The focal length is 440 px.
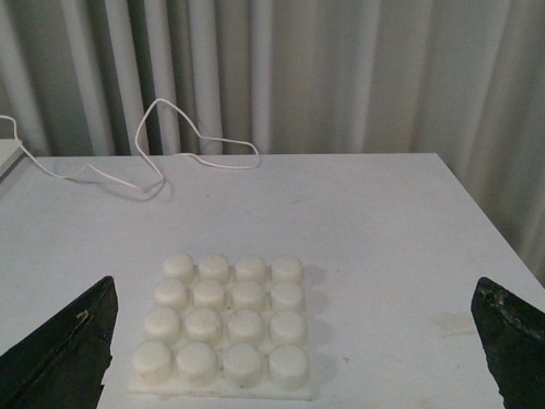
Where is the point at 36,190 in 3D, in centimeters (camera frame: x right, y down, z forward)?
(-28.4, -1.6, 50.7)

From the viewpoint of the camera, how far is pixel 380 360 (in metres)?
0.323

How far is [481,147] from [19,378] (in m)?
0.670

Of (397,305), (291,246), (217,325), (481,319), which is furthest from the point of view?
(291,246)

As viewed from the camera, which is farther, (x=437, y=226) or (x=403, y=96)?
(x=403, y=96)

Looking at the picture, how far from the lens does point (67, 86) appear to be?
0.587 meters

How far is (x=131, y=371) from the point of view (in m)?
0.308

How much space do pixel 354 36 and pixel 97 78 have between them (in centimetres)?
34.2

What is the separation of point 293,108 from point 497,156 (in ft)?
1.062

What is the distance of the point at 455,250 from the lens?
1.424ft

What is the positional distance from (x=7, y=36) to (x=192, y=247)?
372 millimetres

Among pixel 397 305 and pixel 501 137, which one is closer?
pixel 397 305

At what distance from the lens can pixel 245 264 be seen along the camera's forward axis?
380mm

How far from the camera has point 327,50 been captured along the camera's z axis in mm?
579

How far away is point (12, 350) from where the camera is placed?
0.239 feet

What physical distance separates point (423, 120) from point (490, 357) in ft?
1.969

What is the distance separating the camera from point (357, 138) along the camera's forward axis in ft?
2.025

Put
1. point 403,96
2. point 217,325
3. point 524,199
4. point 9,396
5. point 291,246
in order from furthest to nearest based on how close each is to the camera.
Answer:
point 524,199 > point 403,96 > point 291,246 > point 217,325 > point 9,396

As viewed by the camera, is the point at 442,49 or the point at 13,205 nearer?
the point at 13,205

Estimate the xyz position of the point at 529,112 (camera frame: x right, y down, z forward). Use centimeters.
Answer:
(36.2, -13.1, 62.5)

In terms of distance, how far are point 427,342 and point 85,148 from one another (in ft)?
1.746

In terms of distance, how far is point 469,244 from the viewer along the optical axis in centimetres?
44.3

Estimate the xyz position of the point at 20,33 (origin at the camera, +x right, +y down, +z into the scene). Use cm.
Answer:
(-32.6, -22.1, 53.4)
